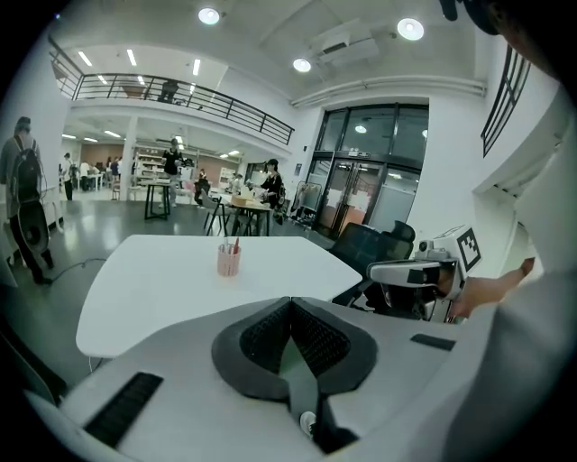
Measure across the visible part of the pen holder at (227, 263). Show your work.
Real span: about 11.8 cm
Edges: (229, 244), (229, 276)
Span in pixels = 276 - 244 = 32 px
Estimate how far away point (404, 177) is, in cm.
266.3
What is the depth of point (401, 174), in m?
2.704
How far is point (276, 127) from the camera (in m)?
4.576
